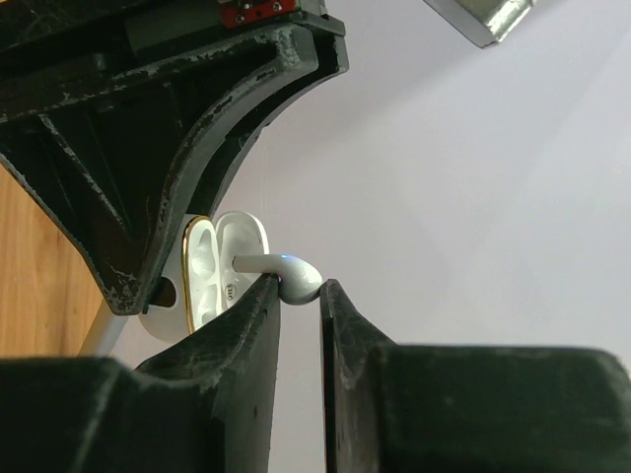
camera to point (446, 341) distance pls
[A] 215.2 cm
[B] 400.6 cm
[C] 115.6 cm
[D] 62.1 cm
D
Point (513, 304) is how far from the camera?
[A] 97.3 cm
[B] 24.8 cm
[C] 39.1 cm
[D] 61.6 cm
D
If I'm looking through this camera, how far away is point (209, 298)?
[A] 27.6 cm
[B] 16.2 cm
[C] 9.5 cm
B
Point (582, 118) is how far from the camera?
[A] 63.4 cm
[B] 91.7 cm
A
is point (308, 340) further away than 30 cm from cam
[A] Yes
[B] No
A
